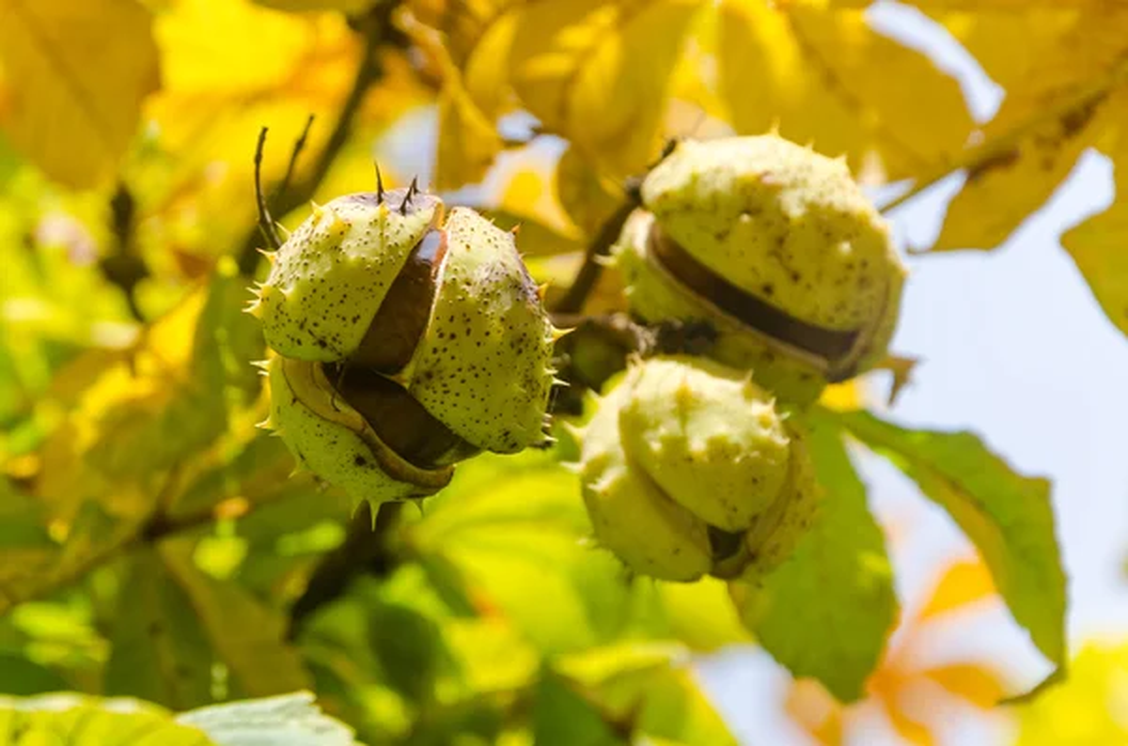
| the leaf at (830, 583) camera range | 38.6 cm. |
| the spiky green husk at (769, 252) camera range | 34.2 cm. |
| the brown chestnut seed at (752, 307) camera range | 34.7 cm. |
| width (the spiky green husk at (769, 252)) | 5.0 cm. |
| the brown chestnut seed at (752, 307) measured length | 4.2 cm. |
